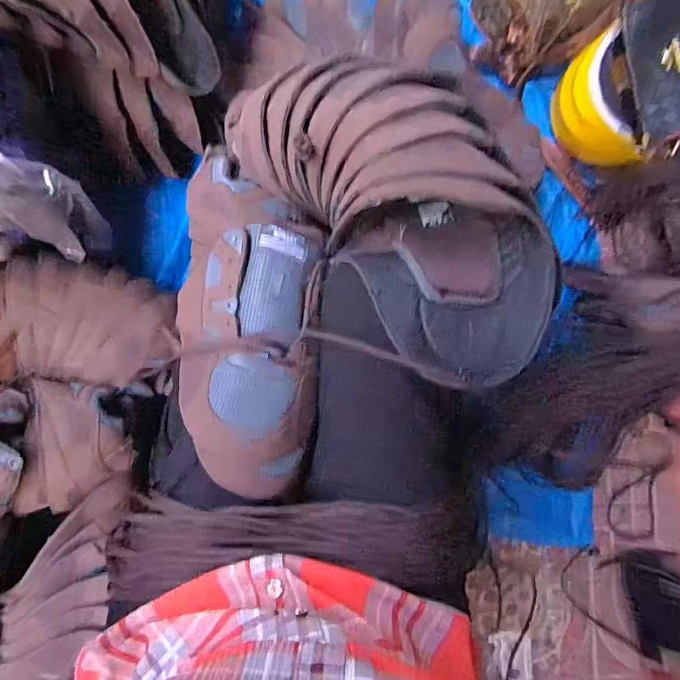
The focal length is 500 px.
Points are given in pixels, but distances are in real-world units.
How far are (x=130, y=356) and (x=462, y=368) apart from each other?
458mm

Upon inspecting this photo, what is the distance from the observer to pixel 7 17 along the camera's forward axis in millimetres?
524

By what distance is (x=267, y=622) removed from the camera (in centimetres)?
31.5

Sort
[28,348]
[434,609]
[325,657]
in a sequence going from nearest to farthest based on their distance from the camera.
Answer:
[325,657] → [434,609] → [28,348]

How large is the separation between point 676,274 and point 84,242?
0.90 m

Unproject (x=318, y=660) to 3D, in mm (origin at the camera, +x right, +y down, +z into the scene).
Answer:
(-11, 162, 245)

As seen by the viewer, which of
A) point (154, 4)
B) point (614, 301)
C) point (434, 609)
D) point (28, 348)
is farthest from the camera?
point (614, 301)

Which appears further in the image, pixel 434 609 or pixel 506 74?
pixel 506 74

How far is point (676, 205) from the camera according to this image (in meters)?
0.81

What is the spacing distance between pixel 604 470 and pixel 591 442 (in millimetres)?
58

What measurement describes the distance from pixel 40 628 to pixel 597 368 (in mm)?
893

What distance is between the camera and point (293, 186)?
1.702 feet

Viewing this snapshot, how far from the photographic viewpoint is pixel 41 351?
64.3 cm

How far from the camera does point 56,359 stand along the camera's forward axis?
2.127 feet

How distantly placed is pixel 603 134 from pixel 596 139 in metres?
0.02

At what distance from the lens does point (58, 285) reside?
654 mm

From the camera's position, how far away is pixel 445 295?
414 millimetres

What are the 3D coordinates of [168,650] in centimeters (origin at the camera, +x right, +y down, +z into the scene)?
(-12.3, 22.3, 34.6)

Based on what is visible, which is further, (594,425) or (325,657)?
(594,425)

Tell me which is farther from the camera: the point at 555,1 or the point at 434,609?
the point at 555,1

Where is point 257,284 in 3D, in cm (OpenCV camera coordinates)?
(-6.9, -4.6, 41.7)

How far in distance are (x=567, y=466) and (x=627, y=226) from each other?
0.42m

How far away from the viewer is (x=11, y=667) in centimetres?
59.3
